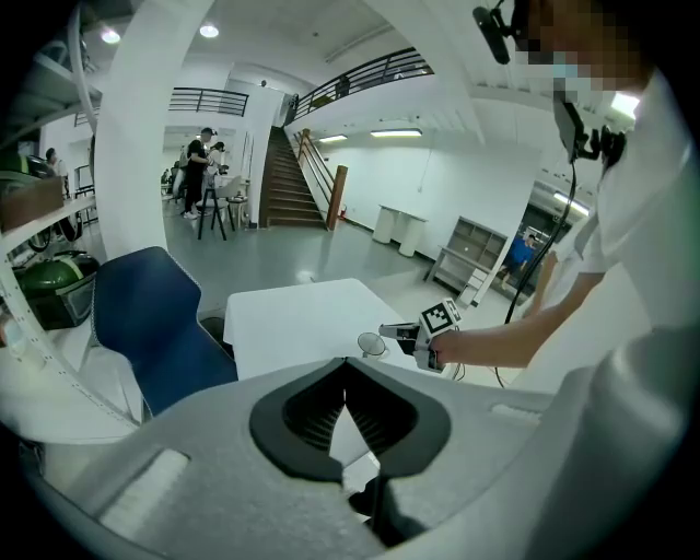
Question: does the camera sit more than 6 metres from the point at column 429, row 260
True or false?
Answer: false

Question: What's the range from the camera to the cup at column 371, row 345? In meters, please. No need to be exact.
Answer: 0.4 metres

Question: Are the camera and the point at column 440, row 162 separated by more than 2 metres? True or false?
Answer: true

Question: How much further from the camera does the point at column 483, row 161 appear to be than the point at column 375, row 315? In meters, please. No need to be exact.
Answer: 1.3 metres

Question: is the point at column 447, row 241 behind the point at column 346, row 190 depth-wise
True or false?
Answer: false

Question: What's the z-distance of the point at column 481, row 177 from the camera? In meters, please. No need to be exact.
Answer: 2.1 metres

